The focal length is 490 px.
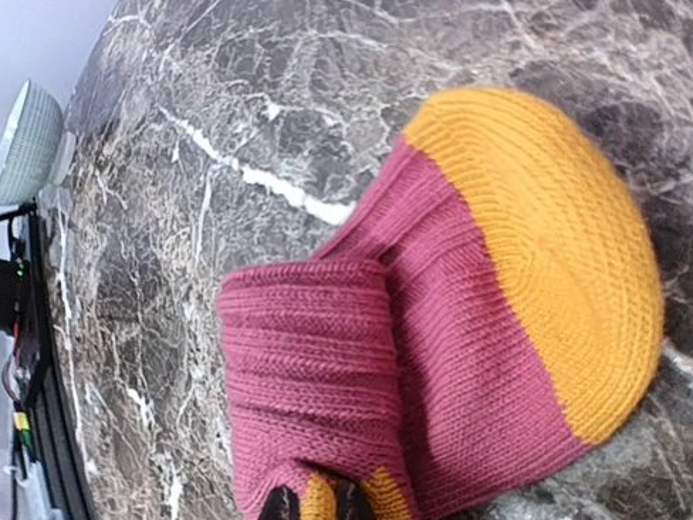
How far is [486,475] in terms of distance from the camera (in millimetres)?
87

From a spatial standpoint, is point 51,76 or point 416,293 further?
point 51,76

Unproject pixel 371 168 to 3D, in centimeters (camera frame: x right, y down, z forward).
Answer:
(0.7, -2.5, 13.3)

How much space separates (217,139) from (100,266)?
0.122 metres

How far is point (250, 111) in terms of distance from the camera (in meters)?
0.180

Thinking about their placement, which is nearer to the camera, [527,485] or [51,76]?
[527,485]

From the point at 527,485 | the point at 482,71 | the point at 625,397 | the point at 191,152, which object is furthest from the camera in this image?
the point at 191,152

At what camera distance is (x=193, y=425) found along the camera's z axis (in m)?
0.164

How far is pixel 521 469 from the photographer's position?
0.083 metres

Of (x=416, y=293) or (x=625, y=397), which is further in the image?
(x=416, y=293)

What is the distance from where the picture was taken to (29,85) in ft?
1.009

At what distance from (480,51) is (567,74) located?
26 millimetres

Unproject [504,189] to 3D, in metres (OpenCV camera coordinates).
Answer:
(0.027, -0.012, 0.080)

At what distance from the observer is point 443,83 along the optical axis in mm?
122

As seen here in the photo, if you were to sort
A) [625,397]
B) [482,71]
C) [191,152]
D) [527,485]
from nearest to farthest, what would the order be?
[625,397] < [527,485] < [482,71] < [191,152]

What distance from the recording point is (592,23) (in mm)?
96

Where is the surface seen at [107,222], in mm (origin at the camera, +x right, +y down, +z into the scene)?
(-141, -22, 263)

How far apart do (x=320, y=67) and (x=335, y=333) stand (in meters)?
0.100

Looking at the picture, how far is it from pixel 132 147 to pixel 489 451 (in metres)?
0.252

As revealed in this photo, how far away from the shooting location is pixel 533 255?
0.264 feet

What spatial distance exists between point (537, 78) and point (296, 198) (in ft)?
0.265

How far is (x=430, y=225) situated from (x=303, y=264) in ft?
0.094

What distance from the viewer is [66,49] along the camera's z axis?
43.3cm
